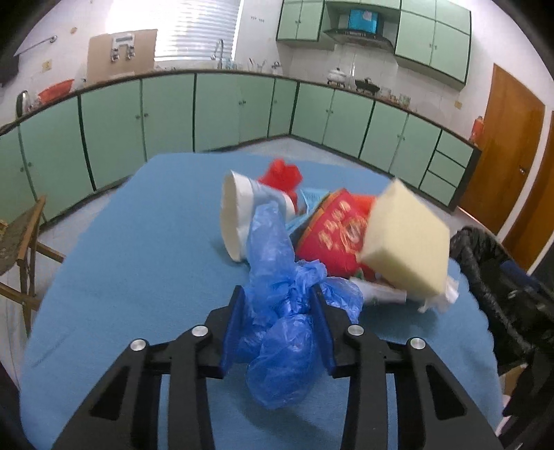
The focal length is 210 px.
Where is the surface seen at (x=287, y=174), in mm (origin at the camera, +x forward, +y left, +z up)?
(231, -11, 69)

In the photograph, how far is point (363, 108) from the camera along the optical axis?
170.8 cm

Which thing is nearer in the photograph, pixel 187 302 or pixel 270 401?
pixel 270 401

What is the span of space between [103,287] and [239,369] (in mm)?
158

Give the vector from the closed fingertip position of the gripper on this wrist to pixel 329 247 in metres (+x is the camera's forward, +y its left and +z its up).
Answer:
(0.062, -0.049, 0.024)

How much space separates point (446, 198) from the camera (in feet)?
5.123

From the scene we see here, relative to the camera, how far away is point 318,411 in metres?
0.114

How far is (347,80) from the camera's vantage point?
1.938 m

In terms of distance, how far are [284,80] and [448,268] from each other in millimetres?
2293

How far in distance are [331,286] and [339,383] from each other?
3.35 inches

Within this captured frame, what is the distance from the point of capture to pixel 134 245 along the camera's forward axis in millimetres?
207

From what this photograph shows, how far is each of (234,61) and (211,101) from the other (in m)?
0.882

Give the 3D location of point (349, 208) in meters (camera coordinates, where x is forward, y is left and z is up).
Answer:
(0.210, -0.075, 0.028)

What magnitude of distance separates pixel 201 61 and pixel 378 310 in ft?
7.323

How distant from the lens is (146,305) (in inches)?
6.24

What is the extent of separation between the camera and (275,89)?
1789 mm

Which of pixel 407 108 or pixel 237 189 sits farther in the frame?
pixel 407 108

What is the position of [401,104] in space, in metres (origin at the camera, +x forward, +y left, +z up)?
(1.527, -1.224, 1.299)

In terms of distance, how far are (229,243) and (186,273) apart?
0.054m

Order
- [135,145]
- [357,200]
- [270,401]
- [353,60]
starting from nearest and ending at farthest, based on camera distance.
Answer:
1. [270,401]
2. [357,200]
3. [135,145]
4. [353,60]

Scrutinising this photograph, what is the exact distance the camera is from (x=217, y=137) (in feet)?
5.345

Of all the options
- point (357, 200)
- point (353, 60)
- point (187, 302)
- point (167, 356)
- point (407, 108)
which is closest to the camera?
point (167, 356)

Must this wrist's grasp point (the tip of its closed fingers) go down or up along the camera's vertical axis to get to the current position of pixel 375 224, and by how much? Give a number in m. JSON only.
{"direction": "up", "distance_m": 0.044}

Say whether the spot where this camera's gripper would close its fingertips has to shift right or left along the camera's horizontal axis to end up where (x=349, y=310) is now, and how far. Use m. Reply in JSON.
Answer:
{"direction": "right", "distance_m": 0.044}

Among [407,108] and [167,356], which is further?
[407,108]

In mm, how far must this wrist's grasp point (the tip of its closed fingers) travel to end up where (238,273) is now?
81

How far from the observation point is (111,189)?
1.117m
